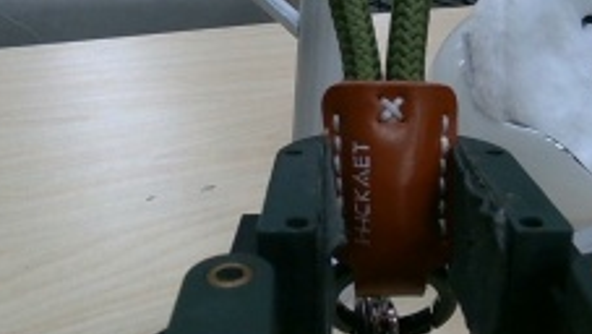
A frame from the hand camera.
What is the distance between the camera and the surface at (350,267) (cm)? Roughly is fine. 9 cm
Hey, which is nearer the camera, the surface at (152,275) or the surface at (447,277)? the surface at (447,277)
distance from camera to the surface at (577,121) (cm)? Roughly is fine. 26 cm
